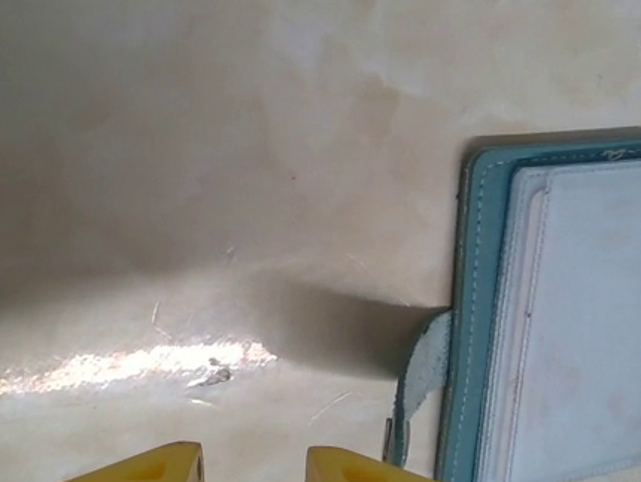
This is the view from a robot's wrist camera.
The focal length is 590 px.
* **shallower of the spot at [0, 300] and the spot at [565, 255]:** spot at [0, 300]
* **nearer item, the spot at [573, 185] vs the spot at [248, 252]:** spot at [248, 252]
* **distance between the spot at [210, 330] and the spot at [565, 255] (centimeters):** 9.1
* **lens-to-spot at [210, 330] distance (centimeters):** 13.2
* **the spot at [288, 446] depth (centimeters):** 14.9
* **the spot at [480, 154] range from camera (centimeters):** 14.4
